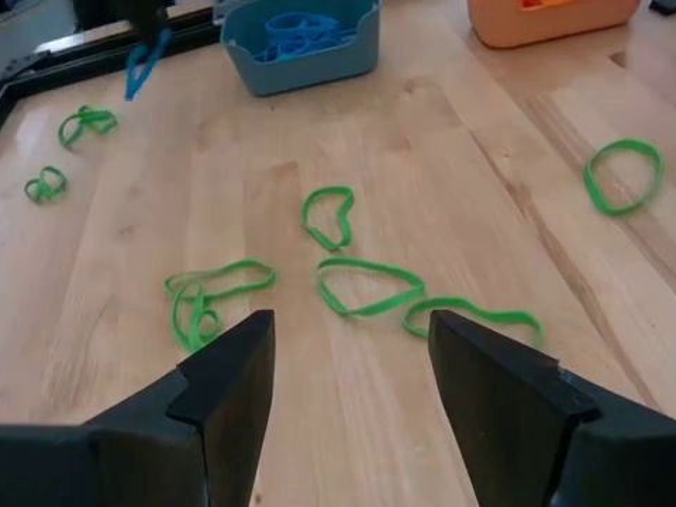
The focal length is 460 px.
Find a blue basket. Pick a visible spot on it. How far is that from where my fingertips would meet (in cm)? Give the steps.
Where the fingertips would meet: at (355, 337), depth ≈ 11.0 cm
Blue basket: at (348, 61), depth ≈ 43.2 cm
Forward = object depth − fingertip depth = 43.2 − 11.0 = 32.2 cm
Right of the fingertips ≈ 2.3 cm
Down from the fingertips ≈ -20.6 cm
Distance = √(forward² + right² + down²) = √(32.2² + 2.3² + (-20.6)²) = 38.3 cm
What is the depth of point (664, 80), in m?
0.352
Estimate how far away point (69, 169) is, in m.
0.453
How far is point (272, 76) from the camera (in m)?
0.440
